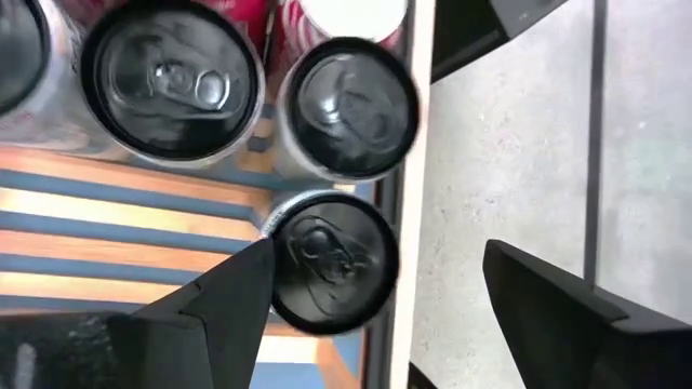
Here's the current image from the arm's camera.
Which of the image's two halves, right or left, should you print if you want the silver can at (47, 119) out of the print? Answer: right
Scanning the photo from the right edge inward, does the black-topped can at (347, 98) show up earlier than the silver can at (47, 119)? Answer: yes
